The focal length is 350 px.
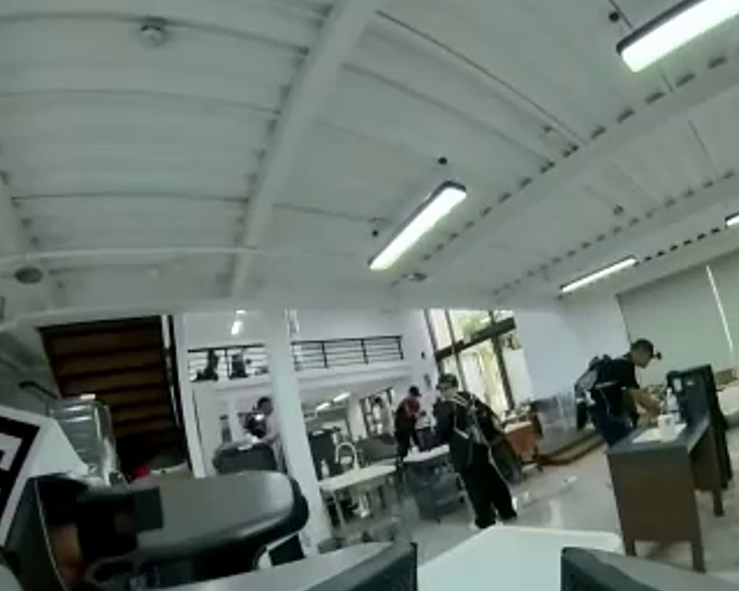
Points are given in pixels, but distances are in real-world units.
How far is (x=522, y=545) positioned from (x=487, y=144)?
97.86 inches

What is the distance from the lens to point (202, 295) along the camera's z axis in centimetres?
359.7

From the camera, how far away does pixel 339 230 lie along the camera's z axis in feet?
10.855

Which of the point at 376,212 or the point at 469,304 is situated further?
the point at 469,304

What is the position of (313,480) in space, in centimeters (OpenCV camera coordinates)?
(-62.0, 173.9, 318.4)

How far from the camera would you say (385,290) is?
14.702ft

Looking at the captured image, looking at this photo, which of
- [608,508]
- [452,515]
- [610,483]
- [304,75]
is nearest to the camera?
[304,75]

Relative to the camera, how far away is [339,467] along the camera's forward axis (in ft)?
11.661

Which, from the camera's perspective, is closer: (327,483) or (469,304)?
(327,483)

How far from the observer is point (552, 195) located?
263.7 cm

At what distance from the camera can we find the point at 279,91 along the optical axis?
1.889m

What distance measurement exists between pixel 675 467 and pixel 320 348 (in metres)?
4.349

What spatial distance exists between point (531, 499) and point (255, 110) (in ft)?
13.539

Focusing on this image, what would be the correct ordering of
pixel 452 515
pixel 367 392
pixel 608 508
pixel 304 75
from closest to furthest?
pixel 304 75, pixel 608 508, pixel 452 515, pixel 367 392

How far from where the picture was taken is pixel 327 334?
16.441 ft

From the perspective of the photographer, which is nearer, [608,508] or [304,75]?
[304,75]

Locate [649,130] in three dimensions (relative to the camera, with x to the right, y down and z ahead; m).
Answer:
(1.763, -1.244, 1.848)

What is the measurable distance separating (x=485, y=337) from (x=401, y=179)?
2.846 metres

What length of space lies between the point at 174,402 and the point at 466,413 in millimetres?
3468

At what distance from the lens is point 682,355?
3587mm

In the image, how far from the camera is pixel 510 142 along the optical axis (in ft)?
7.738

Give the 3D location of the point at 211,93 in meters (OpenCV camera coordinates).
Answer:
(-0.856, -1.049, 1.820)

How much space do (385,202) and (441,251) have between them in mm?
1066
